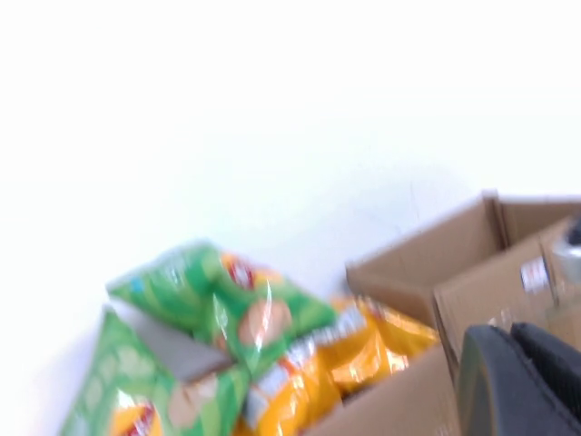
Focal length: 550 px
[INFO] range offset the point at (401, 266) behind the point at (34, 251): 16 cm.
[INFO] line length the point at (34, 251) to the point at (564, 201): 60 cm.
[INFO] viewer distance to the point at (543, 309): 60 cm.
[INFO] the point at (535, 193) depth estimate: 84 cm.
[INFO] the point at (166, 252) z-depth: 60 cm.
